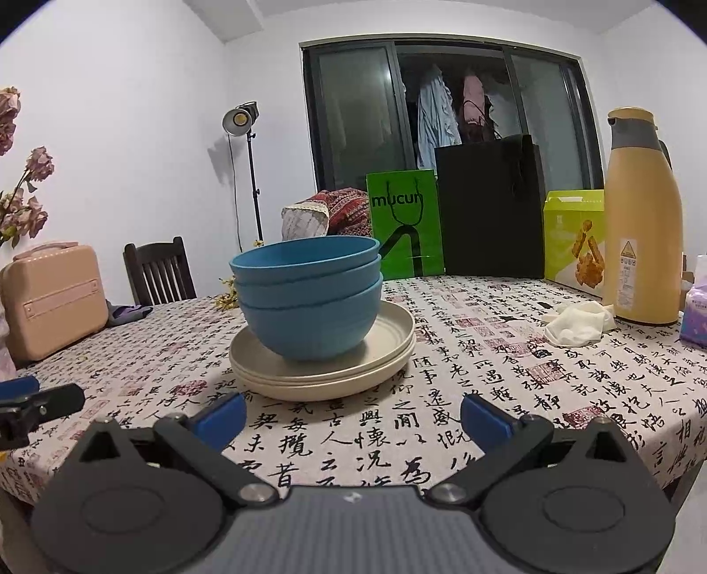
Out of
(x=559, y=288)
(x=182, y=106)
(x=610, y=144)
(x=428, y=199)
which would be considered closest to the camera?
(x=559, y=288)

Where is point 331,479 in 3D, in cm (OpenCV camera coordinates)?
(-1.6, 10.8, 20.1)

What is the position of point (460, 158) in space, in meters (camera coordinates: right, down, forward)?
(0.257, -0.390, 0.705)

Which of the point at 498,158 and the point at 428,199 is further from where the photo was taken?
the point at 428,199

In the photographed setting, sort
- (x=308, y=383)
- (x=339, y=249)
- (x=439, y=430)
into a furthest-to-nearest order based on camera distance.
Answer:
(x=339, y=249) > (x=308, y=383) > (x=439, y=430)

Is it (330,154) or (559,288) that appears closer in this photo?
(559,288)

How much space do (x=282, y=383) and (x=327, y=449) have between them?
7.5 cm

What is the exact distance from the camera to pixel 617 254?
353mm

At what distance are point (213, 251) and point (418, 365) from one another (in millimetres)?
1791

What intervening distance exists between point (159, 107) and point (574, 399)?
6.104 feet

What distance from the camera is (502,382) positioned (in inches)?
11.54

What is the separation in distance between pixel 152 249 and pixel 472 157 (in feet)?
4.026

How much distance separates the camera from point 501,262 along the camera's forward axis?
2.354 ft

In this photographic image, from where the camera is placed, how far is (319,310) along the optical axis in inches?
11.23

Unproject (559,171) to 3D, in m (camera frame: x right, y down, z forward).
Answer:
(1.680, -1.205, 2.123)

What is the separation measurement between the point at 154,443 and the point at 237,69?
8.935 feet

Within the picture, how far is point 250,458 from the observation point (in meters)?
0.225

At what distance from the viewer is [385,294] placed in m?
0.689

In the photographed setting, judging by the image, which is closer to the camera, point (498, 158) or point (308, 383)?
point (308, 383)

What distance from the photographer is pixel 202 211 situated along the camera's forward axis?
169.5 centimetres

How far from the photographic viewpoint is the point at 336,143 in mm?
2134

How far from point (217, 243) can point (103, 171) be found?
102.2 cm

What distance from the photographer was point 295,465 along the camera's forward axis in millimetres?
218
